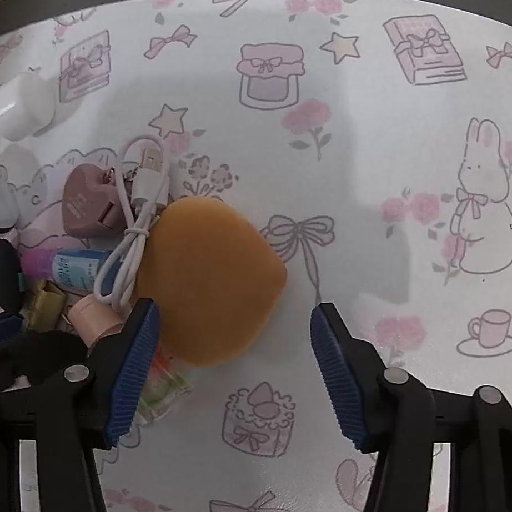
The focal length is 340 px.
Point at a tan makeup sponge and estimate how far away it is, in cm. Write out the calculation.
Position in the image: (213, 276)
Endpoints: (146, 245), (265, 323)
Span in the image = sqrt((265 - 146)^2 + (323 - 245)^2) = 142 px
True span: about 5.6 cm
Depth = focal length * true span / span in the image = 340 * 5.6 / 142 = 13.4 cm
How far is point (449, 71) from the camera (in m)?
0.13
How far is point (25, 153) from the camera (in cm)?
17.8
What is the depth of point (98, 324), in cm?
13.3
